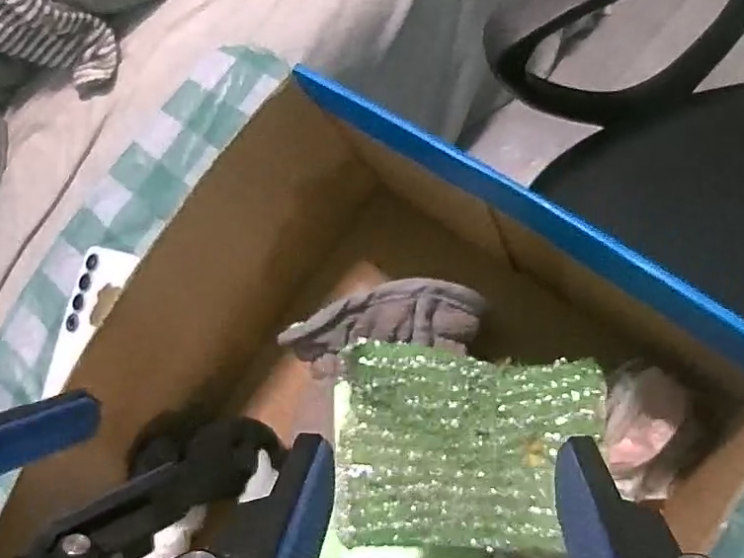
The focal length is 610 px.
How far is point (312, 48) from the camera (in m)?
0.753
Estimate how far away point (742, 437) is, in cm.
18.7
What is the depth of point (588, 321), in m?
0.284
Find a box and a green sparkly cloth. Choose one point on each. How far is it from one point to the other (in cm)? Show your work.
Box: at (326, 198), depth: about 30.3 cm
Green sparkly cloth: at (447, 443), depth: about 22.1 cm
Offset across the image: about 12.1 cm
Depth offset = 30.3 - 22.1 = 8.2 cm
Distance = sqrt(offset across the image^2 + depth offset^2) = sqrt(12.1^2 + 8.2^2) = 14.6 cm
